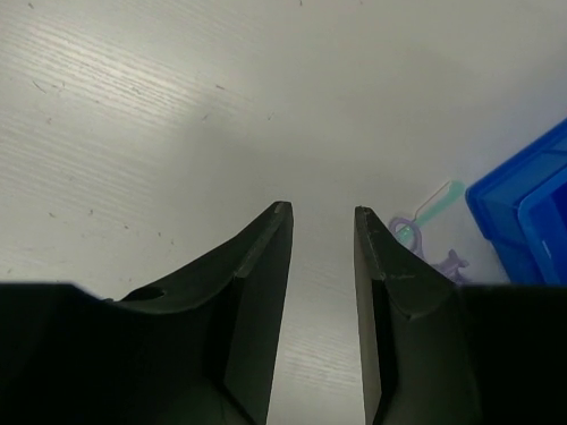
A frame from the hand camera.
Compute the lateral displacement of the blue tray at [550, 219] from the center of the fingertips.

Should be 8.7 inches right.

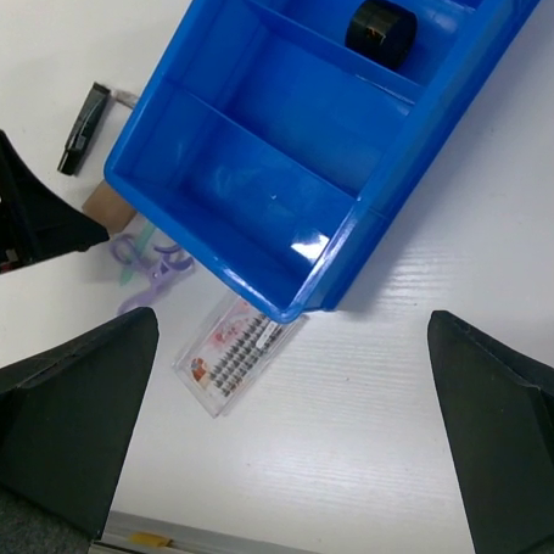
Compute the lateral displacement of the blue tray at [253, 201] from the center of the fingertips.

Should be 1.7 inches left.

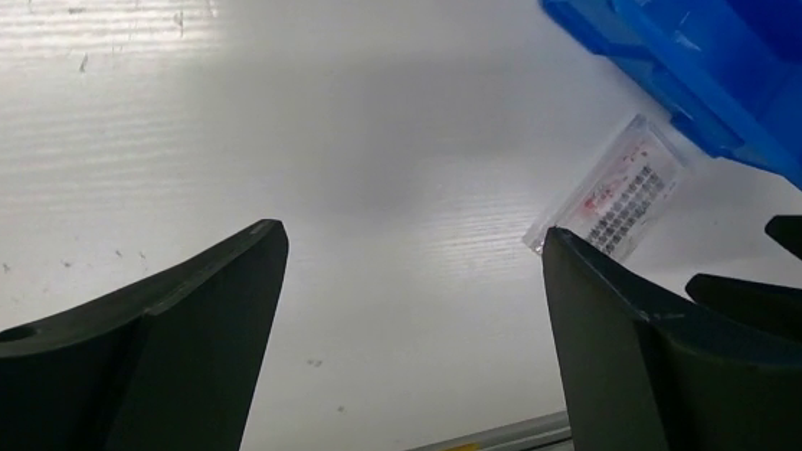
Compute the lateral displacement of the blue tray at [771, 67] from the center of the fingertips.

Should be 9.6 inches right.

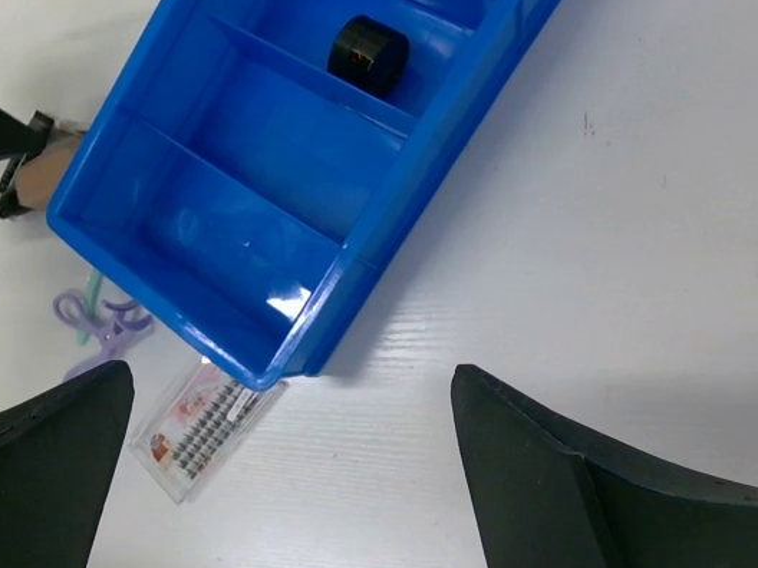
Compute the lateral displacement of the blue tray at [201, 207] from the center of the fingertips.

Should be 3.0 inches left.

